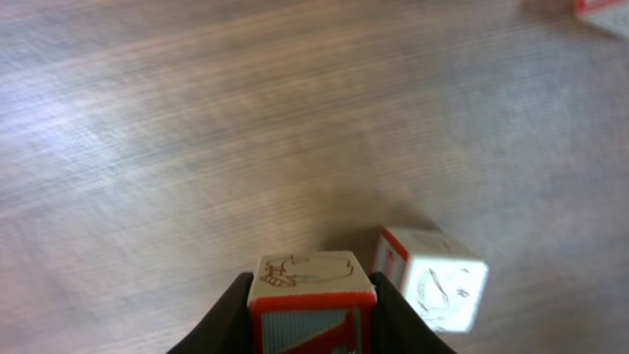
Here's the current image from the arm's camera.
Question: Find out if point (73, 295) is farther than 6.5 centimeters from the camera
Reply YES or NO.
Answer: YES.

